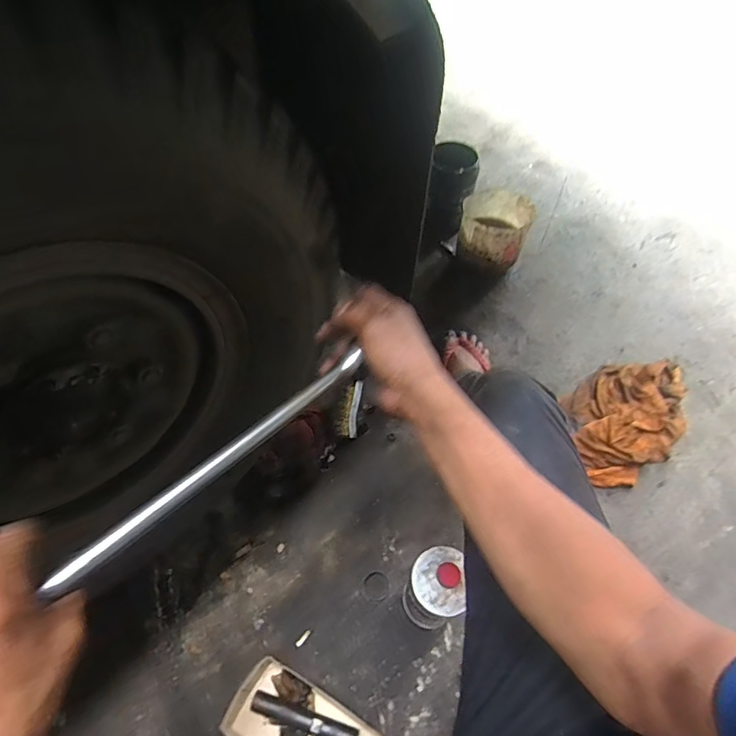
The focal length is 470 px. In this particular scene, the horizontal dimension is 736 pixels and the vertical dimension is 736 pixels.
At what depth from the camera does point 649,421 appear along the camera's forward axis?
0.91m

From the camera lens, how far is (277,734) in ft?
2.18

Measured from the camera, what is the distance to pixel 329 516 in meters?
0.84

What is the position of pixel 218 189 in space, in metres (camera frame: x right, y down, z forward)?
(-0.128, -0.153, 0.406)

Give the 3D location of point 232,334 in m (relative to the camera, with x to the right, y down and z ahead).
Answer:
(-0.170, -0.042, 0.594)

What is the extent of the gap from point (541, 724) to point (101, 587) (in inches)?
25.90

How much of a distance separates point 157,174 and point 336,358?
202 mm

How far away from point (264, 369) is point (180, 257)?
228 mm

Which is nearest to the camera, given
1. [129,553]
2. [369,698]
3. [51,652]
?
[51,652]

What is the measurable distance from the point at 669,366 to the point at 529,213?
1.462 ft

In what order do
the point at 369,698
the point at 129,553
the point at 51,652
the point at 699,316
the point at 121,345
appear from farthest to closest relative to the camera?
the point at 699,316
the point at 129,553
the point at 369,698
the point at 121,345
the point at 51,652

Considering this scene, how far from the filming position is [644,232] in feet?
3.99

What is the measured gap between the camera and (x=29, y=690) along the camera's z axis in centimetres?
23.2

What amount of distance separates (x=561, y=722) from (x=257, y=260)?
0.50m

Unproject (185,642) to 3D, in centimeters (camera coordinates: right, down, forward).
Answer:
(-28.1, 42.2, 72.8)

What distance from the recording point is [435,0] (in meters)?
1.47

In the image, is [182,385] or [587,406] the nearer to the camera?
[182,385]

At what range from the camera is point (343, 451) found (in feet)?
2.92

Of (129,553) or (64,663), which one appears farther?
(129,553)

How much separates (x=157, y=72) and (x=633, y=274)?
1118 mm

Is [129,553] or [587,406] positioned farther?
[587,406]

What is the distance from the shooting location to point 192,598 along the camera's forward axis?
2.511 ft

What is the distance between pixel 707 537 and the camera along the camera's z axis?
2.705 feet
